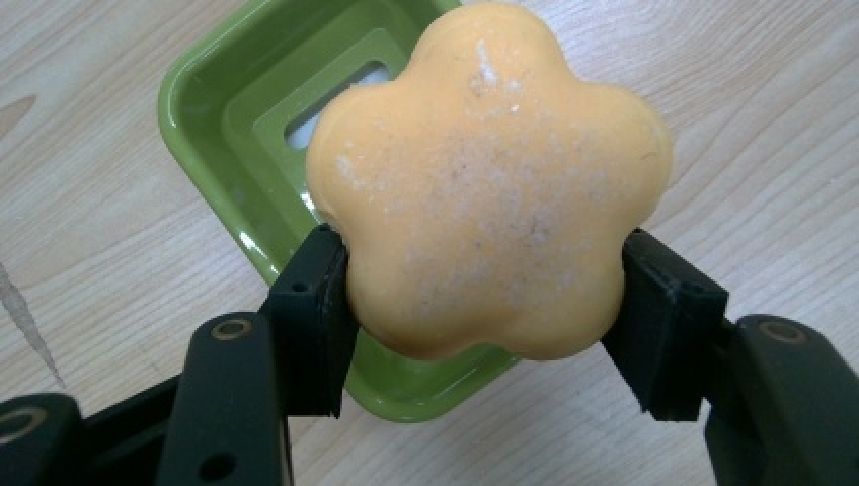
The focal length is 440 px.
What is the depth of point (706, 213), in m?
0.158
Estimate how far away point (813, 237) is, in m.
0.158
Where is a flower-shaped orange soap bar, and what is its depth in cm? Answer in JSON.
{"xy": [491, 163], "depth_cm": 7.4}
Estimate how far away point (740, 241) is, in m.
0.158
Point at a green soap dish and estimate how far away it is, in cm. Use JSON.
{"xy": [248, 86], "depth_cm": 14.3}
